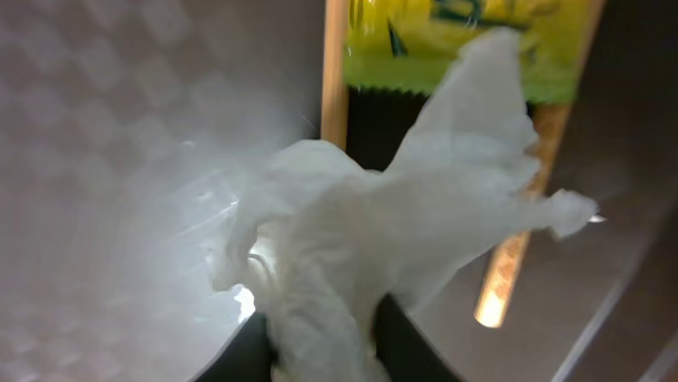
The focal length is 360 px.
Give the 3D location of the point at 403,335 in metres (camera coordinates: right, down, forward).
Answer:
(0.013, 0.029, 0.071)

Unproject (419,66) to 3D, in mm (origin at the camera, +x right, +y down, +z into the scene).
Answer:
(20, -32, 92)

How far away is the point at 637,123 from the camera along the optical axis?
0.333 feet

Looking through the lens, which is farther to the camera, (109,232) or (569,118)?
(109,232)

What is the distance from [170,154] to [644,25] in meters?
0.138

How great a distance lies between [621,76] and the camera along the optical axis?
98 mm

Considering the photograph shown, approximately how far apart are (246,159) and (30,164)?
0.075 m

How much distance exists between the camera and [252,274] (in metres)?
0.093

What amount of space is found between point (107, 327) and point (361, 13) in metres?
0.145

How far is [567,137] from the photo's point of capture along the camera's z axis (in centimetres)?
10.4

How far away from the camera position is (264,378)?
63mm

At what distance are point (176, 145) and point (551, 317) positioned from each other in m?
0.136

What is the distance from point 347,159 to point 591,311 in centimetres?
9.9

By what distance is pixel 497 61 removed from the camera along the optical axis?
0.088 meters

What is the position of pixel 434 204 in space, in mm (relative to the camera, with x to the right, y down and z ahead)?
(23, 3, 86)

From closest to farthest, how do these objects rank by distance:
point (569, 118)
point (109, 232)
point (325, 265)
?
point (325, 265), point (569, 118), point (109, 232)

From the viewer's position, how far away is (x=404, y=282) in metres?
0.087

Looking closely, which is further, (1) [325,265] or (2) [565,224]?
(2) [565,224]

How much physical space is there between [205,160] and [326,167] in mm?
46

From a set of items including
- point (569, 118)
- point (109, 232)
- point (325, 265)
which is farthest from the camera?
point (109, 232)

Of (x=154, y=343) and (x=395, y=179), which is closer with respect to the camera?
(x=395, y=179)

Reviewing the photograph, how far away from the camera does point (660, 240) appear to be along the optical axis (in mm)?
111

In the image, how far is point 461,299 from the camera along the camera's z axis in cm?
12.3
